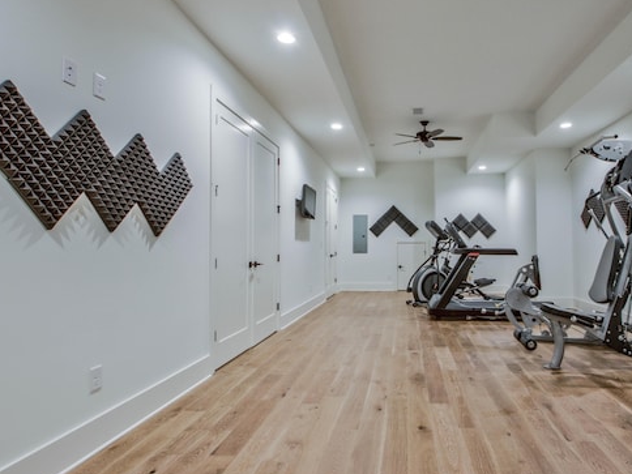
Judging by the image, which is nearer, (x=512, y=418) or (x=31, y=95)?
(x=31, y=95)

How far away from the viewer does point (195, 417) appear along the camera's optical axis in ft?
8.38

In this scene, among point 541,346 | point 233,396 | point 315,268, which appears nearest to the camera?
point 233,396

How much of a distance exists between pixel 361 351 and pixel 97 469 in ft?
8.57

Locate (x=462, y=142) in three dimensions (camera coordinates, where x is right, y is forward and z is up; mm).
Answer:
(3033, 8105, 1941)

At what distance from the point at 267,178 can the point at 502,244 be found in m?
6.61

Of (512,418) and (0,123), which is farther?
(512,418)

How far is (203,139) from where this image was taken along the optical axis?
3.25 metres

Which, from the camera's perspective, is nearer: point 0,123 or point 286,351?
point 0,123

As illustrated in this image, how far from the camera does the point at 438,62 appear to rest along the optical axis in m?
4.51

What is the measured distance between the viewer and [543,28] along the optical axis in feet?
12.2

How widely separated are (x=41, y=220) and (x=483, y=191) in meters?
9.21

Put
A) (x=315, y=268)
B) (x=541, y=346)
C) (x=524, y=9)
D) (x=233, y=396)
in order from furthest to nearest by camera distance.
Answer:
(x=315, y=268), (x=541, y=346), (x=524, y=9), (x=233, y=396)

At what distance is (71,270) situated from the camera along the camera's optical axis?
1.96 metres

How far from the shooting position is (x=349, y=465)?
75.9 inches

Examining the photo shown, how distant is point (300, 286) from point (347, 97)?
2.91m

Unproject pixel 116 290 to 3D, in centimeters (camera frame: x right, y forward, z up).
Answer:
(-110, 228, -29)

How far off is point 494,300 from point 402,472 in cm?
507

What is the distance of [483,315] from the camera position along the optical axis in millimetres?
5782

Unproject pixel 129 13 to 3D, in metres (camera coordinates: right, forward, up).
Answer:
(-1.09, 2.39, 1.32)

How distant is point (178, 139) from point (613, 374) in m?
3.91

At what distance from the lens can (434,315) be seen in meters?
6.01

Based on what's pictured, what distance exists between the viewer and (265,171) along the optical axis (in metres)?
4.75
